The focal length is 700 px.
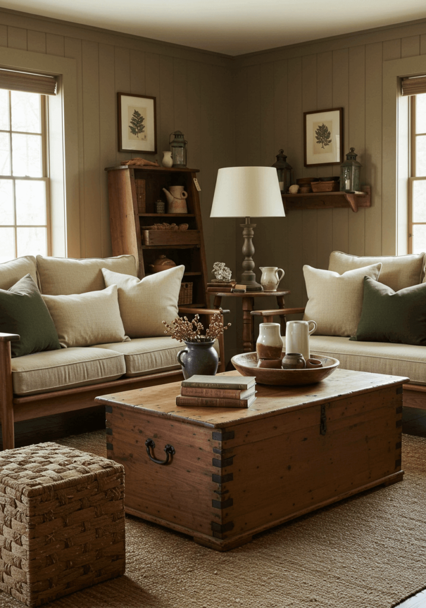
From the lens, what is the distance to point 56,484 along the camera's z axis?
2080mm

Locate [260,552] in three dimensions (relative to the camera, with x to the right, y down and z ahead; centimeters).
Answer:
(17, 86, 242)

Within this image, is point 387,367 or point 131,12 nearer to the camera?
point 387,367

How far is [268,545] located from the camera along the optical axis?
2.48 metres

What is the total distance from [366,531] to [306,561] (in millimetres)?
358

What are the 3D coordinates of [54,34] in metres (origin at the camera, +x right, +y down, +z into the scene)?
(-1.10, -1.88, 4.87)

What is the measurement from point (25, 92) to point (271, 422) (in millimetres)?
3353

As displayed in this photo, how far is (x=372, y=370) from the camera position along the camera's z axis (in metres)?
3.94

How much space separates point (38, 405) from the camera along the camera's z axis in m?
3.56

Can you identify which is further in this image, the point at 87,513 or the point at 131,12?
the point at 131,12

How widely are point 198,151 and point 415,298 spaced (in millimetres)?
2524

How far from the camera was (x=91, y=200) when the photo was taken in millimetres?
5156

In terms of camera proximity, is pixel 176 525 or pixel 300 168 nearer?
pixel 176 525

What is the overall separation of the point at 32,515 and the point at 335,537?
1.13 metres

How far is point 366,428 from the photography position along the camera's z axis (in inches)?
117

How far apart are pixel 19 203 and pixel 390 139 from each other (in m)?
2.74

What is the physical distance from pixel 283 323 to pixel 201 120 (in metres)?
1.90

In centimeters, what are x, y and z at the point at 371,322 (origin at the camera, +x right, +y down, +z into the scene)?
(96, 11, 423)

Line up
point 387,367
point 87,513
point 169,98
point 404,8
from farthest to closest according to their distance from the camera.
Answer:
1. point 169,98
2. point 404,8
3. point 387,367
4. point 87,513

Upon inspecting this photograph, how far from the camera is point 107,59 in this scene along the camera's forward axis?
520cm

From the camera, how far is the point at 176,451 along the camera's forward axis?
2539 millimetres

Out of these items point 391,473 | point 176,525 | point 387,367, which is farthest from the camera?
point 387,367

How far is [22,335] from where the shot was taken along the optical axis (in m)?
3.70
